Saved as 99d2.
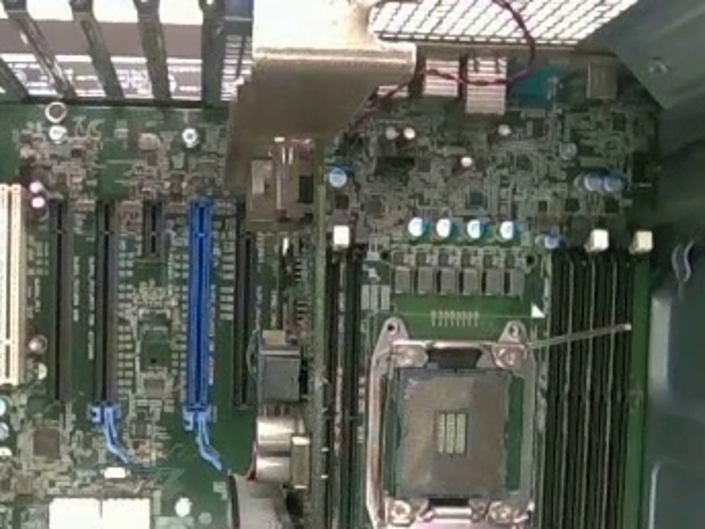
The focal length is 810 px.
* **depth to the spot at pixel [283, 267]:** 36.1cm
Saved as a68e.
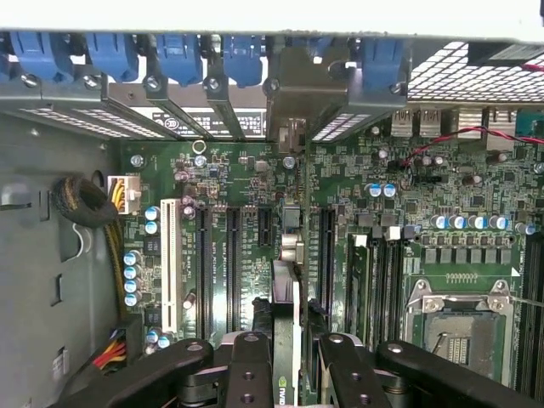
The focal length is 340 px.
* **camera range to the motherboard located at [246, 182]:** 22.1cm
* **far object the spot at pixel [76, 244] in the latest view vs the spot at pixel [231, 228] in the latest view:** The spot at pixel [231, 228] in the latest view
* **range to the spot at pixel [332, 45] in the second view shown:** 10.6cm
